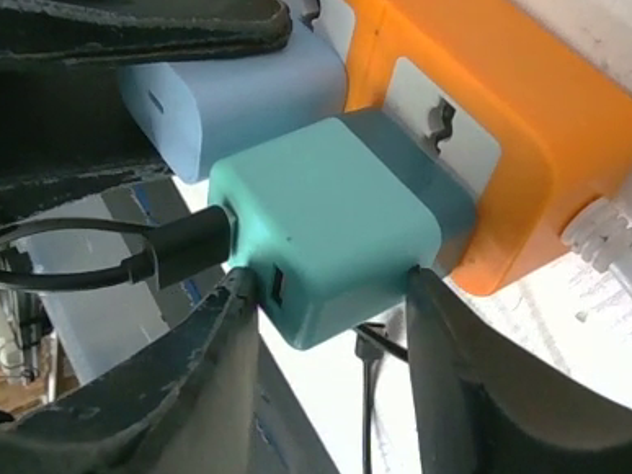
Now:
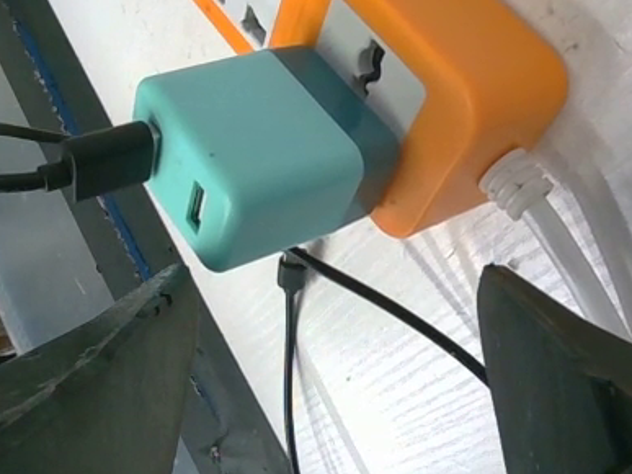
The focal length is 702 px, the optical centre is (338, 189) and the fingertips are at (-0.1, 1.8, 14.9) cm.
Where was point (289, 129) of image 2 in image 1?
[361, 199]
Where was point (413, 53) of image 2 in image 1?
[485, 108]
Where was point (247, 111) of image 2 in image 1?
[319, 185]
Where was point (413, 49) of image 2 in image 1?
[485, 105]
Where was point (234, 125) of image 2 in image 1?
[307, 201]
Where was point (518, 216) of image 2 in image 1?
[605, 269]
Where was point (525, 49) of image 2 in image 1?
[601, 98]
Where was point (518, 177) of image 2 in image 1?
[603, 229]
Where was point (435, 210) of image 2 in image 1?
[516, 266]
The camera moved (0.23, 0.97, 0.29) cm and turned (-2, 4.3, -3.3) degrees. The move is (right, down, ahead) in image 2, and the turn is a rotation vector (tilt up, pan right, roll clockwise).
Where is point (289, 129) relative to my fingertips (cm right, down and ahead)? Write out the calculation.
Same point in image 1: (361, 199)
Lens distortion: small
With the camera's turn undone = (361, 199) rotated by (2, -4.3, 3.3) degrees = (308, 174)
Disparity in y = 174 - 129 = 45 px
Pixels from centre = 174 - 189 = -15 px
Depth = (focal length × move down - pixels from centre × move ahead) / disparity = (702 × 0.97 - (-15) × 0.29) / 45 = (680.94 - (-4.35)) / 45 = 685.29 / 45 = 15.2 cm
Right of the camera = (x - centre x) × depth / focal length = (289 - 338) × 15.2 / 702 = -1.1 cm
Down from the camera = (y - centre y) × depth / focal length = (129 - 189) × 15.2 / 702 = -1.3 cm
From the fingertips = (right, down, depth) - fingertips = (-1.1, -1.3, 15.2) - (-0.1, 1.8, 14.9) = (-1.0, -3.1, 0.3) cm
Would closing now pinch that exact spot? no
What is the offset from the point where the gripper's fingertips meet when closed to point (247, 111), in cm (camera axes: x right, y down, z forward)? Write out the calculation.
Same point in image 1: (319, 185)
Lens distortion: small
With the camera's turn undone = (319, 185) rotated by (2, -4.3, 3.3) degrees = (267, 158)
Disparity in y = 158 - 111 = 47 px
Pixels from centre = 158 - 189 = -31 px
Depth = (focal length × move down - pixels from centre × move ahead) / disparity = (702 × 0.97 - (-31) × 0.29) / 47 = (680.94 - (-8.99)) / 47 = 689.93 / 47 = 14.7 cm
Right of the camera = (x - centre x) × depth / focal length = (247 - 338) × 14.7 / 702 = -1.9 cm
Down from the camera = (y - centre y) × depth / focal length = (111 - 189) × 14.7 / 702 = -1.6 cm
From the fingertips = (right, down, depth) - fingertips = (-1.9, -1.6, 14.7) - (-0.1, 1.8, 14.9) = (-1.8, -3.4, -0.2) cm
Would closing now pinch that exact spot? no
